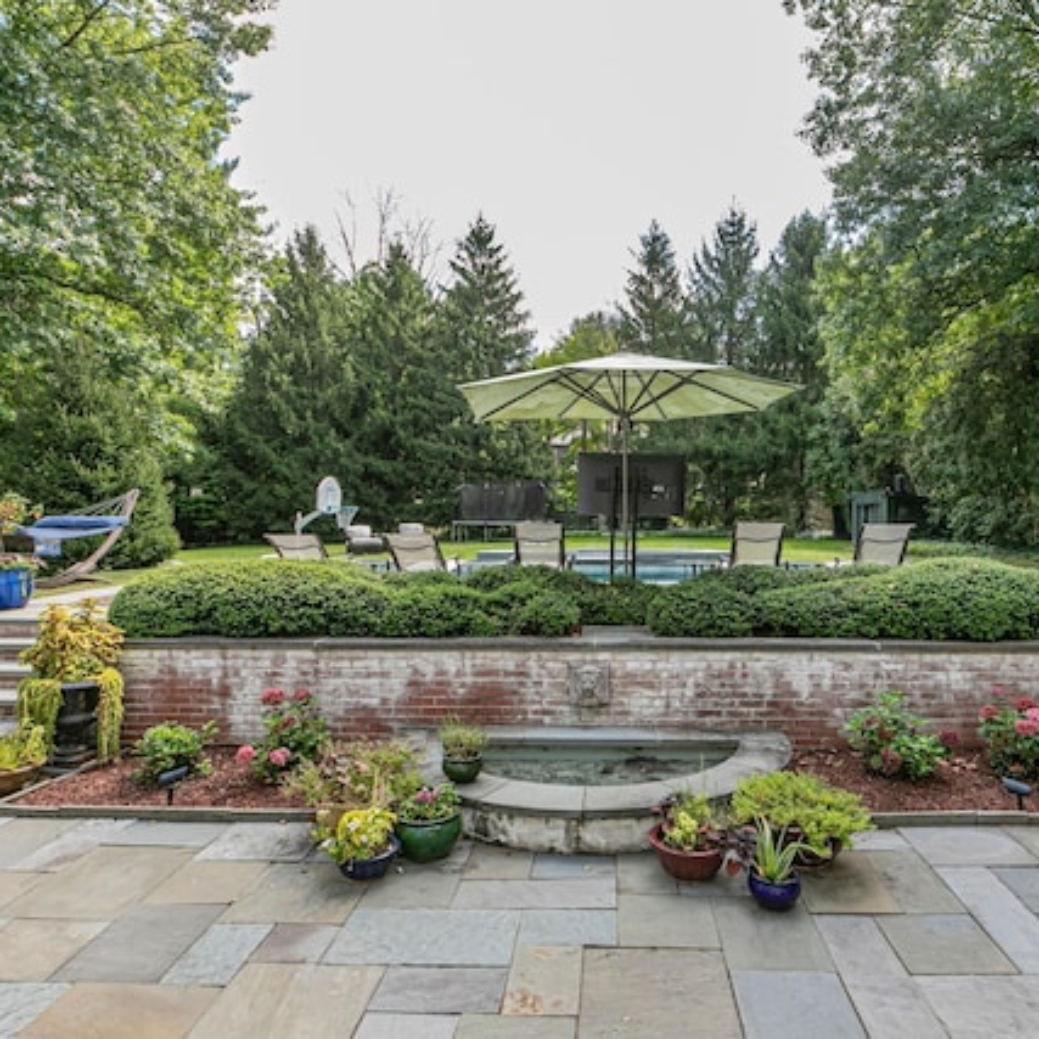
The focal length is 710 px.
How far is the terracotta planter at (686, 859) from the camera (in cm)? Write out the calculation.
Edge pixels: (649, 841), (722, 865)
Physical span ≈ 35.3 cm
Span in the image = sqrt((722 - 649)^2 + (865 - 841)^2) = 77 px
Depth = focal length * physical span / span in the image = 710 * 35.3 / 77 = 325.5 cm
